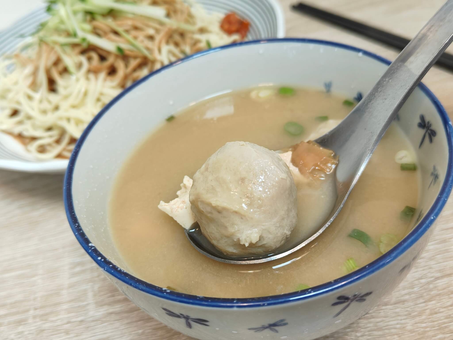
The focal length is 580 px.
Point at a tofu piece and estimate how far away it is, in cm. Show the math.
Location: (181, 205)
Endpoints: (181, 225), (184, 176)
Size in pixels = √((184 − 181)² + (225 − 176)²) = 49 px
Physical size ≈ 1.6 cm
Distance = focal length × physical size / size in pixels = 580 × 1.6 / 49 = 18.9 cm
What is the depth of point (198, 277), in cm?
17.4
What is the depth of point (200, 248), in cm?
18.0
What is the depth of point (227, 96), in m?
0.241
